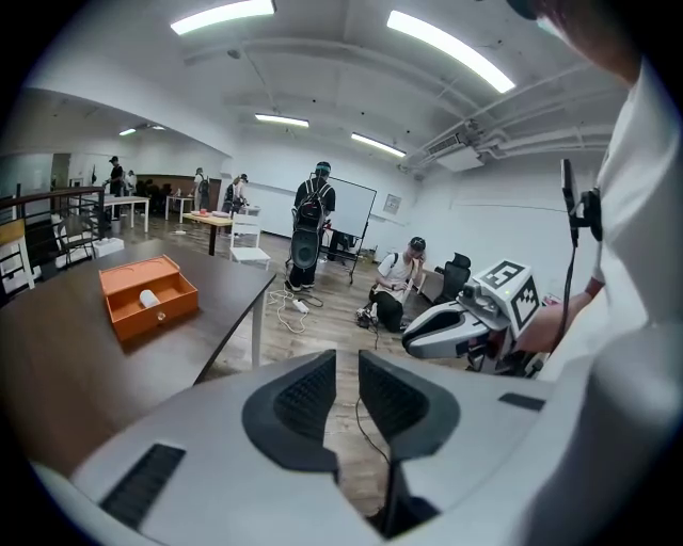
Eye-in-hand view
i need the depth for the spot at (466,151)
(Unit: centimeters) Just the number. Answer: 201.6
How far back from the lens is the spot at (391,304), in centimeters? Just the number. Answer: 192.9
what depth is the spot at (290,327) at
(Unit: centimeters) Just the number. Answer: 152.1
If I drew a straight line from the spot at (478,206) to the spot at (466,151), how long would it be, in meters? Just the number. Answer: 1.035
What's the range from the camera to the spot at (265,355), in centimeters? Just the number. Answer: 113.0
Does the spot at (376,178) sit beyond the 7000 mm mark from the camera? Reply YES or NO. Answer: NO
